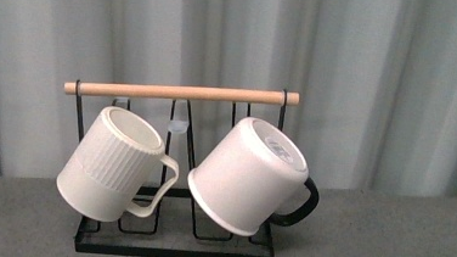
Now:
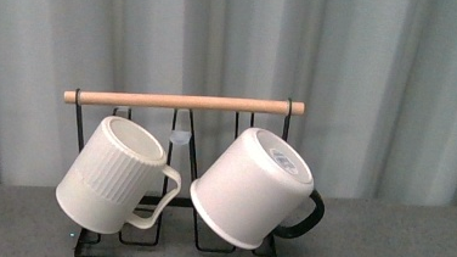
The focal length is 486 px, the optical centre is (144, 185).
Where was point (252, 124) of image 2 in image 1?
[248, 114]
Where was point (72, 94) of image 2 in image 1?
[72, 85]
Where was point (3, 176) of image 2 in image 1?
[4, 167]
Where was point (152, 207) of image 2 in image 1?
[150, 197]
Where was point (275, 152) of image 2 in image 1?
[270, 141]
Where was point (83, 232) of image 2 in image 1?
[83, 220]
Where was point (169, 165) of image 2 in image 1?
[167, 154]
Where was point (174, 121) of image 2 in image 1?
[172, 111]
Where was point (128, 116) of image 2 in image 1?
[127, 106]
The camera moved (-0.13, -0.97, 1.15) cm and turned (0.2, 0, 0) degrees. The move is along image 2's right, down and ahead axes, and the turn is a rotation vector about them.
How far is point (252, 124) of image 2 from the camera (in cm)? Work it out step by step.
Same point in image 1: (248, 114)
Lens distortion: small
Corrected for the turn = (248, 114) rotated by (-0.2, 0, 0) degrees = (248, 116)
Parallax in y = 116 - 124 = -8 px, too small to triangulate
Depth: about 52.5 cm
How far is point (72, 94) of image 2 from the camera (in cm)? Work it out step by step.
Same point in image 1: (72, 85)
Lens distortion: small
Corrected for the turn = (72, 85) rotated by (-0.2, 0, 0) degrees = (72, 87)
Parallax in y = 87 - 94 = -7 px, too small to triangulate
Depth: about 50.9 cm
